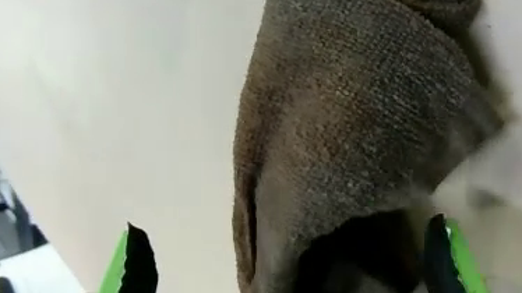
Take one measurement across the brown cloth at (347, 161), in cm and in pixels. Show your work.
Physical size ≈ 6.7 cm
Edges: (234, 159), (456, 164)
Size in pixels = √((456 - 234)² + (164 - 159)²) = 222 px
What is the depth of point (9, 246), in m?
2.518
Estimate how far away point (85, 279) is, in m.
0.430
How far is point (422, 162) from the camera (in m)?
0.127
